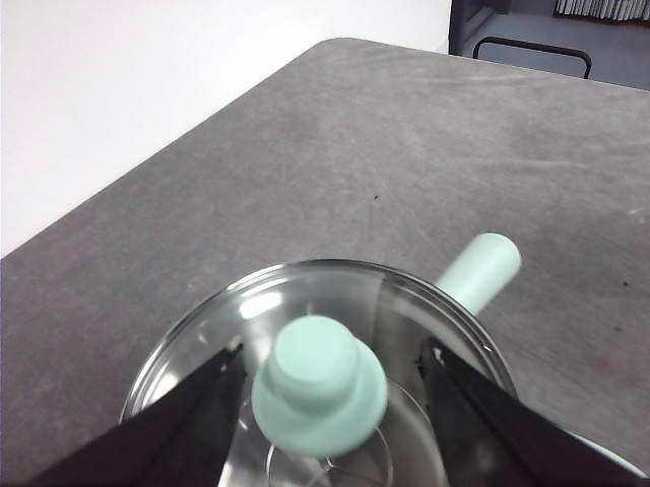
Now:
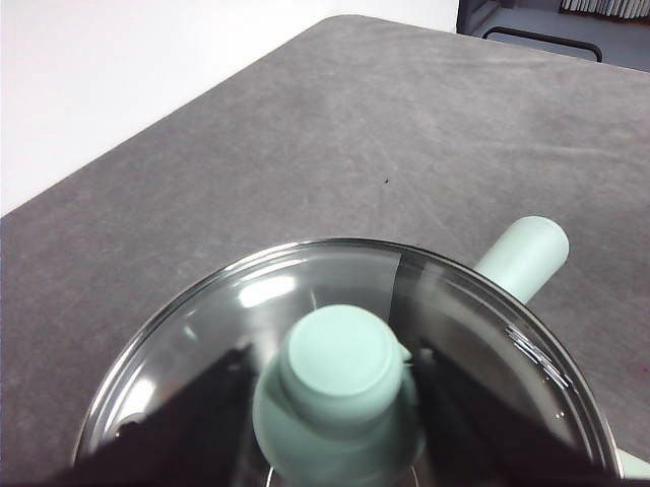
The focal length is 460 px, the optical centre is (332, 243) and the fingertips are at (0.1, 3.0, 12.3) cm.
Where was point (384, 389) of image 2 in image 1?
[345, 376]
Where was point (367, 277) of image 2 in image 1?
[344, 290]
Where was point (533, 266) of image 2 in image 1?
[488, 277]
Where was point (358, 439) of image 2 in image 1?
[328, 413]
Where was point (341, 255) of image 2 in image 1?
[323, 272]
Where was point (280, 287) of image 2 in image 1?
[274, 301]
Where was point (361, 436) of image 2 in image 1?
[330, 411]
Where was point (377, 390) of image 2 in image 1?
[340, 377]
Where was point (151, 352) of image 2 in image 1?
[172, 356]
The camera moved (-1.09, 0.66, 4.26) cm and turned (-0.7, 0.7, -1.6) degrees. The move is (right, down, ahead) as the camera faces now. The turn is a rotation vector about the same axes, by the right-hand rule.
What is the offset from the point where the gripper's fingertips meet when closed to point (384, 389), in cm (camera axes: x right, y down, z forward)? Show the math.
Match in image 1: (345, 376)
Lens distortion: small
Corrected for the turn = (345, 376) rotated by (0.7, -0.7, 1.6) degrees = (336, 370)
Parallax in x = 336 - 384 = -48 px
Pixels from centre = 336 - 332 = 4 px
Depth = (focal length * move right - pixels from centre * move ahead) / parallax = (460 * (-1.09) - 4 * 4.26) / (-48) = (-501.4 - 17.04) / (-48) = -518.44 / (-48) = 10.8 cm
Right of the camera = (x - centre x) * depth / focal length = (384 - 332) * 10.8 / 460 = 1.2 cm
Down from the camera = (y - centre y) * depth / focal length = (389 - 243) * 10.8 / 460 = 3.4 cm
Offset = (right, down, depth) - fingertips = (1.2, 3.4, 10.8) - (0.1, 3.0, 12.3) = (1.1, 0.4, -1.5) cm
Is that point where the fingertips would close? yes
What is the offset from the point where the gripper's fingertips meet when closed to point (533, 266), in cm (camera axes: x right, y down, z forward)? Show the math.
Match in image 1: (488, 277)
Lens distortion: small
Corrected for the turn = (488, 277) rotated by (0.7, -0.7, 1.6) degrees = (481, 275)
Parallax in x = 481 - 533 = -52 px
Pixels from centre = 481 - 332 = 149 px
Depth = (focal length * move right - pixels from centre * move ahead) / parallax = (460 * (-1.09) - 149 * 4.26) / (-52) = (-501.4 - 634.74) / (-52) = -1136.14 / (-52) = 21.8 cm
Right of the camera = (x - centre x) * depth / focal length = (533 - 332) * 21.8 / 460 = 9.5 cm
Down from the camera = (y - centre y) * depth / focal length = (266 - 243) * 21.8 / 460 = 1.1 cm
Offset = (right, down, depth) - fingertips = (9.5, 1.1, 21.8) - (0.1, 3.0, 12.3) = (9.4, -1.9, 9.5) cm
Is that point where the fingertips would close? no
